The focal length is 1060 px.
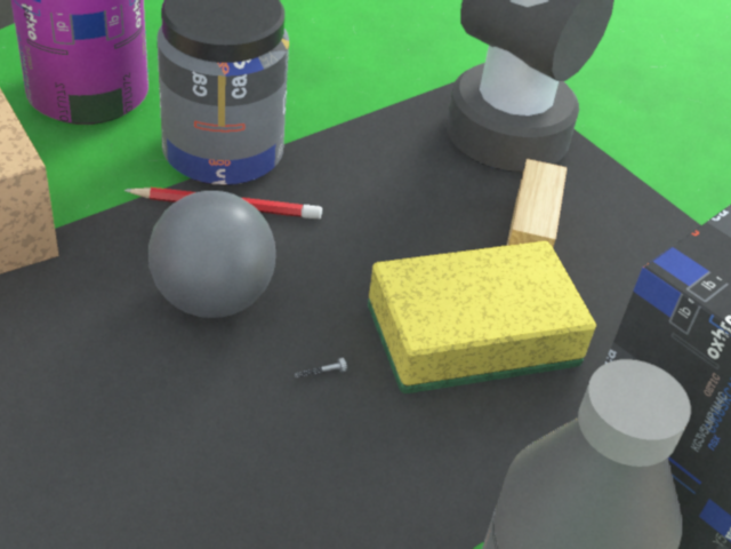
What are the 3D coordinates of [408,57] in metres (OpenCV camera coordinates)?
(0.031, -0.157, 0.768)

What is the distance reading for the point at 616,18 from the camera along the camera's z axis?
0.83m

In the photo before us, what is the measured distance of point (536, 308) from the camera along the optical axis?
552 millimetres

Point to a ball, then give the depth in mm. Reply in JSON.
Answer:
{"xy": [211, 254], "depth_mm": 523}

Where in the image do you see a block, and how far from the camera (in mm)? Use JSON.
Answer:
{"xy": [538, 204], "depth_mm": 611}

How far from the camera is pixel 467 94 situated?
68.0 centimetres

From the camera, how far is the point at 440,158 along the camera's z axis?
0.69 metres

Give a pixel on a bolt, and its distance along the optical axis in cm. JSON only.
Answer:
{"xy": [326, 368], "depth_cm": 54.5}

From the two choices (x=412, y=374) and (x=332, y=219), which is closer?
(x=412, y=374)

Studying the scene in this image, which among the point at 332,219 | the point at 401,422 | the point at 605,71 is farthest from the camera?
the point at 605,71

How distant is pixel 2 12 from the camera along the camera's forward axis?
970 millimetres

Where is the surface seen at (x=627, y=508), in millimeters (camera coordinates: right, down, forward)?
(79, 71, 323)

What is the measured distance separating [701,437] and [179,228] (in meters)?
0.28

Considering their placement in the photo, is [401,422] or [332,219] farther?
[332,219]

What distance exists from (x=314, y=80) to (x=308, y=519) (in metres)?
0.35

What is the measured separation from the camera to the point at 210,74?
58.4 centimetres

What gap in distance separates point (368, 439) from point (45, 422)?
15.8 cm

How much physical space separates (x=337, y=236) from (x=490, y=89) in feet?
0.46

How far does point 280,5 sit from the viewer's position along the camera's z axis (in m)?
0.60

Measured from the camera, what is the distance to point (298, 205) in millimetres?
630

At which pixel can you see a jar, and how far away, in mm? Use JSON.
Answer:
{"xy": [223, 87], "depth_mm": 590}
